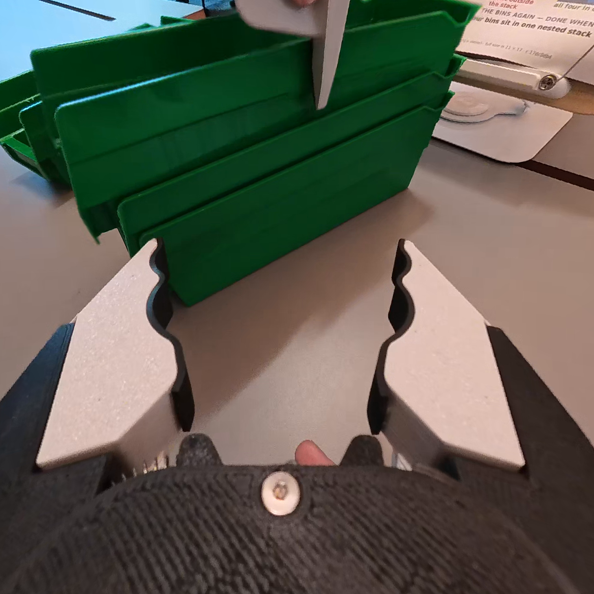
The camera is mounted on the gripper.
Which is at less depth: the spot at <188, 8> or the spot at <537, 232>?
spot at <537, 232>

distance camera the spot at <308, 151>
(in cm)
22.2

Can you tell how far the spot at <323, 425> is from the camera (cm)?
22.9

